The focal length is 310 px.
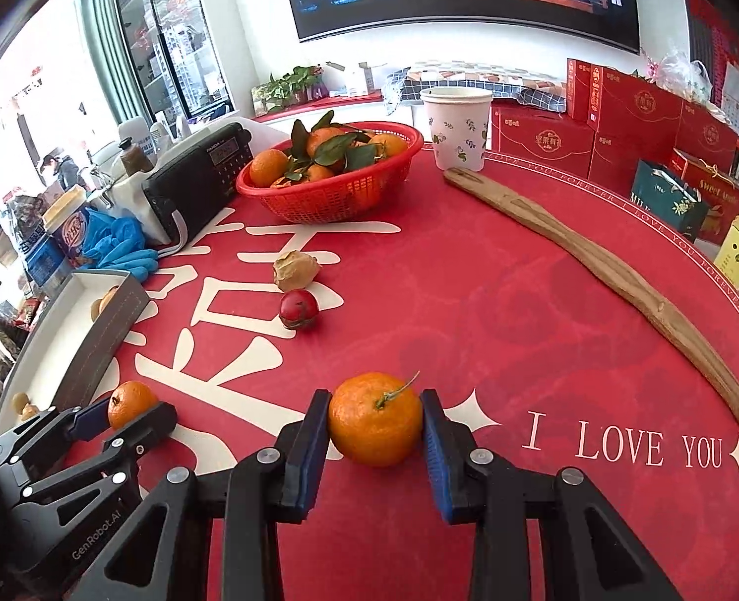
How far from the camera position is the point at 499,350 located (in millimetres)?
145

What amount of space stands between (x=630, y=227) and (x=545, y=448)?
0.226m

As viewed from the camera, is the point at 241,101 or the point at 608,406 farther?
the point at 241,101

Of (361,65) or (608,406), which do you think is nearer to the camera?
(608,406)

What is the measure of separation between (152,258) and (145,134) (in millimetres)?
149

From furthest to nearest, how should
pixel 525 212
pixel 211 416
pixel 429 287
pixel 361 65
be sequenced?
1. pixel 361 65
2. pixel 525 212
3. pixel 429 287
4. pixel 211 416

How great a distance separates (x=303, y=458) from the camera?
7.4 cm

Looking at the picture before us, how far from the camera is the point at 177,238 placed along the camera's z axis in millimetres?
282

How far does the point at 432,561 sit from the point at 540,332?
125mm

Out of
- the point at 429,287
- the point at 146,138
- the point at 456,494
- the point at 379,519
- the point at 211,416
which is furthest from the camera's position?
the point at 146,138

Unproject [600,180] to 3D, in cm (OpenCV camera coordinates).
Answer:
(95.7, -51.9, 93.6)

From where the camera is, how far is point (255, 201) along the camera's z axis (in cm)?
32.6

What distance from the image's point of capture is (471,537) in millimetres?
89

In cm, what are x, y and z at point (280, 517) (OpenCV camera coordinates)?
(-2.2, 5.2, 5.9)

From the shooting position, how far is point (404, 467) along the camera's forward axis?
0.378ft

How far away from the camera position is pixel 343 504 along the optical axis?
4.24 inches

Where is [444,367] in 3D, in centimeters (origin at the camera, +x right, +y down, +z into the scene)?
(3.7, 3.3, 14.5)

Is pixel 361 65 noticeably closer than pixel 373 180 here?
No

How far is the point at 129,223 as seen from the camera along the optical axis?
0.269 metres

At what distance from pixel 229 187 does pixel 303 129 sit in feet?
0.542

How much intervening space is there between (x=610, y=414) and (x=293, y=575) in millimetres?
163

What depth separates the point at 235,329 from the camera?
0.620 feet

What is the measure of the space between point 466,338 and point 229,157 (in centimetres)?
34.2
